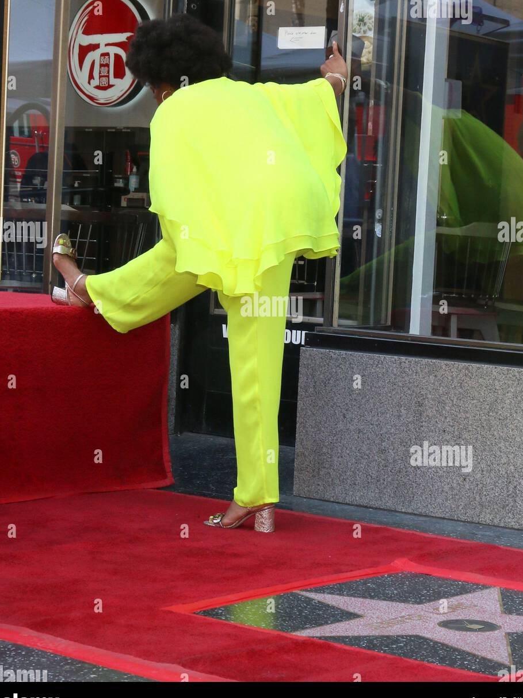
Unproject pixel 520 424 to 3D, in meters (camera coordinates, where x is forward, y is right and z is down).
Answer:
(5.12, 1.06, 0.31)

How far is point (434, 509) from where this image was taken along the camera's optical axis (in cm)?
537

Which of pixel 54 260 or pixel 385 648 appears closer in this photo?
pixel 385 648

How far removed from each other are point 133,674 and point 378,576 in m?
1.37

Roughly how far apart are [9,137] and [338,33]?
236cm

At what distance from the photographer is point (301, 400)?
18.9 feet

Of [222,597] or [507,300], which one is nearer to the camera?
[222,597]

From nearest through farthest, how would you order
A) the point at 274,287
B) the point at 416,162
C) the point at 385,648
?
the point at 385,648 < the point at 274,287 < the point at 416,162

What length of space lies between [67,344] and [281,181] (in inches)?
51.3

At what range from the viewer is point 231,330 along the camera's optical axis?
16.0 ft

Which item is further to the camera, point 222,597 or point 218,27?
point 218,27

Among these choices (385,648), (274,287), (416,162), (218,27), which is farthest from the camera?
(218,27)

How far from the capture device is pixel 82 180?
23.5ft

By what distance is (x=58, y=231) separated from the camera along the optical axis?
23.4 ft

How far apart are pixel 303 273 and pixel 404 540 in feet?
7.12

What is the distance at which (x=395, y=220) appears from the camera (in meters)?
5.70

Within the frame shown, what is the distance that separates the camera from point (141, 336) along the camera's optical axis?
18.7ft

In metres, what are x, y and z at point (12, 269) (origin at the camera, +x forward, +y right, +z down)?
(7.29, -1.45, -0.46)

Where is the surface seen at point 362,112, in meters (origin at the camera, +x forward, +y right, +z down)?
(5.68, 0.46, -1.08)

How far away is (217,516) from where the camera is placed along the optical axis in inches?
197

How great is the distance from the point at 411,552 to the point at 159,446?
64.4 inches

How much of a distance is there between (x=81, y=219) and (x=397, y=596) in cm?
382

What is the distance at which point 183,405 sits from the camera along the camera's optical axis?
23.8 feet
